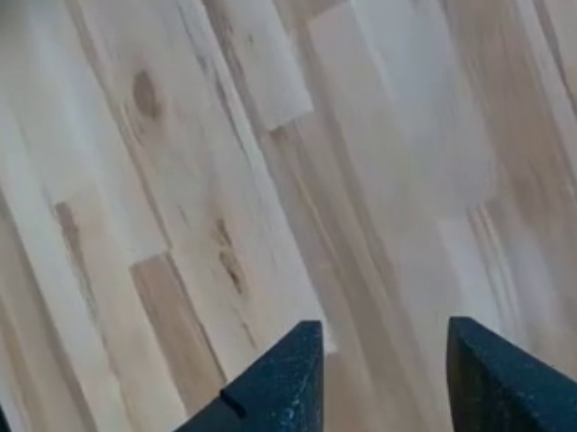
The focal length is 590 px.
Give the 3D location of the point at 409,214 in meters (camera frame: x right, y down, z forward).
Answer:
(0.071, -0.001, 0.339)

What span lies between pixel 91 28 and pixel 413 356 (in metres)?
0.31

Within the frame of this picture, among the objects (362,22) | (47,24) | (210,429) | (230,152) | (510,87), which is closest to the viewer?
(210,429)

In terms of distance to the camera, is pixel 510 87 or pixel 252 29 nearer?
pixel 510 87

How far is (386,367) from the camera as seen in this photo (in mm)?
357

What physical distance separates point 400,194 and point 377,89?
0.203 ft

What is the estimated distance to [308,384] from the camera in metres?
0.08

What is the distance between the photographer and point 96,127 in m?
0.43

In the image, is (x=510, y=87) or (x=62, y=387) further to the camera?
(x=62, y=387)

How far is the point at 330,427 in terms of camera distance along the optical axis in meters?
0.38

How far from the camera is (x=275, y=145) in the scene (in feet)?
1.21

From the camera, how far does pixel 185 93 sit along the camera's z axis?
1.290 feet

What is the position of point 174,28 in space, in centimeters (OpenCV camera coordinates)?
(-7.3, -12.1, 39.0)

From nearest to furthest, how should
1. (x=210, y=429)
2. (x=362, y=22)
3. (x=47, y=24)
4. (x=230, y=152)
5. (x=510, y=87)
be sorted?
(x=210, y=429)
(x=510, y=87)
(x=362, y=22)
(x=230, y=152)
(x=47, y=24)

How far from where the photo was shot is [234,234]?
15.37 inches

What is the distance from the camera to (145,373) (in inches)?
17.21

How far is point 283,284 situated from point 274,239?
0.03 m

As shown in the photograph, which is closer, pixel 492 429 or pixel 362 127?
pixel 492 429

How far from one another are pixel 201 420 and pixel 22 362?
0.48 m

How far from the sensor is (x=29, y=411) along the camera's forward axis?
1.617ft

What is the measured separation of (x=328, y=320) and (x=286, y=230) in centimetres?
6.3

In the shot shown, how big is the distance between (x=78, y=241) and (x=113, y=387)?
11.5 cm

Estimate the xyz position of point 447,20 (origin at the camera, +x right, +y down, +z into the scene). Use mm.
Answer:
(87, -106, 318)
